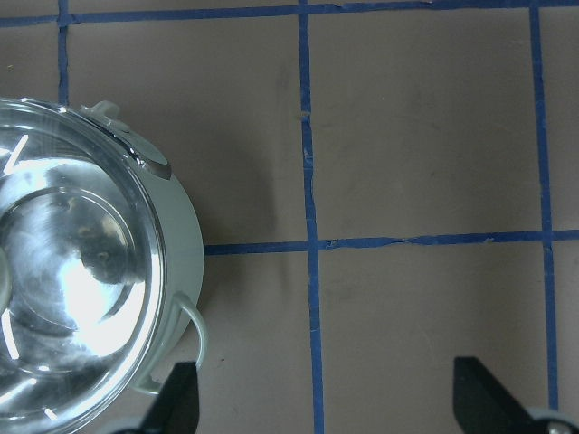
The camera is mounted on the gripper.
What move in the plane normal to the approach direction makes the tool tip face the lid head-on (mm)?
198 mm left / 7 mm up
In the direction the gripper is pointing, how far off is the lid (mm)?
Approximately 212 mm
